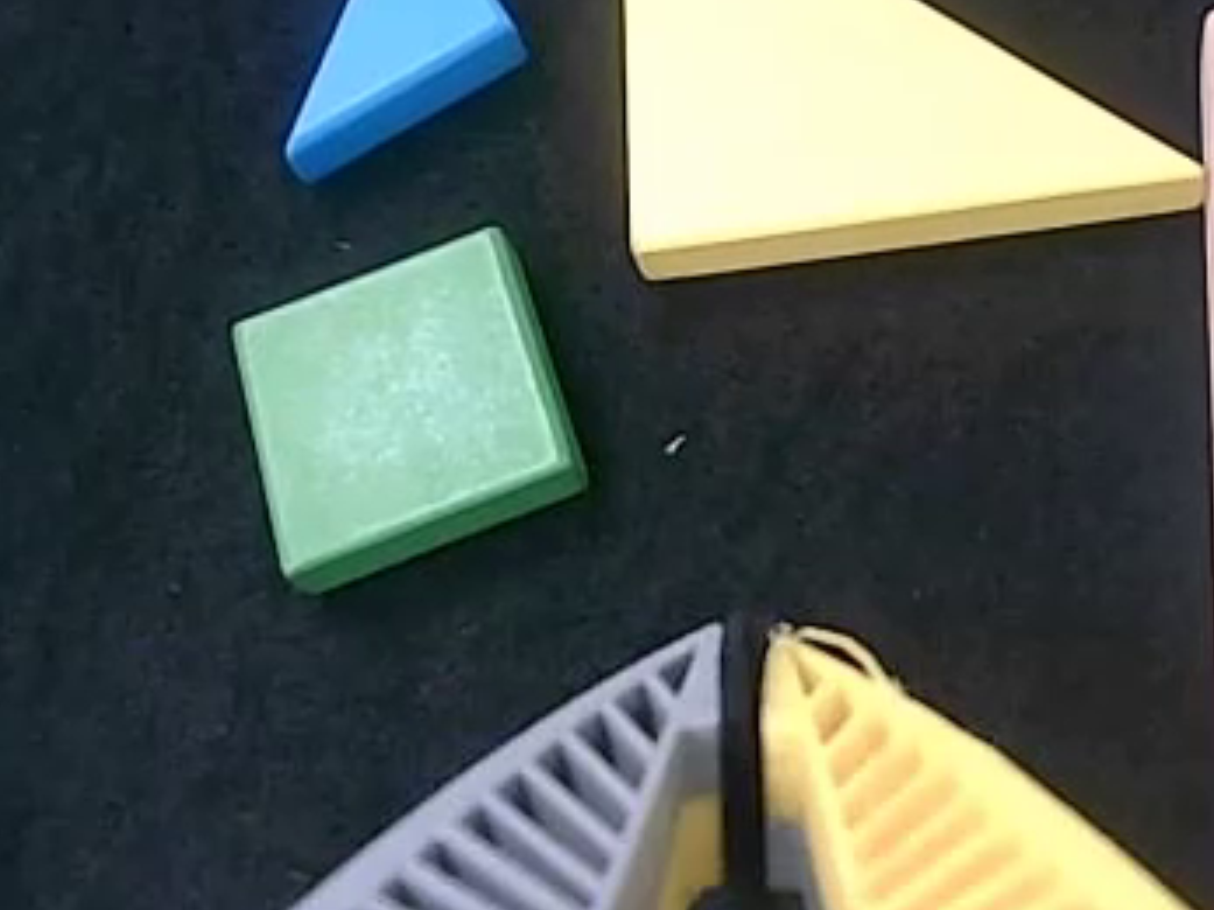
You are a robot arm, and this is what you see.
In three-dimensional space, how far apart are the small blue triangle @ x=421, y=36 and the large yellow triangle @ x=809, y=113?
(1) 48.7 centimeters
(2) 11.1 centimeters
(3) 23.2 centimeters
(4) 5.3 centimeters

4

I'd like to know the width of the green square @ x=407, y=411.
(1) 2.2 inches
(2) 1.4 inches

2

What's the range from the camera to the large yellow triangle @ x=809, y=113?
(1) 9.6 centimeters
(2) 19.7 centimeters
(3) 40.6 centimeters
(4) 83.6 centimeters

2

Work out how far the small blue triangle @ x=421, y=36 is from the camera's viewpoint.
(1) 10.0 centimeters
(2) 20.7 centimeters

2

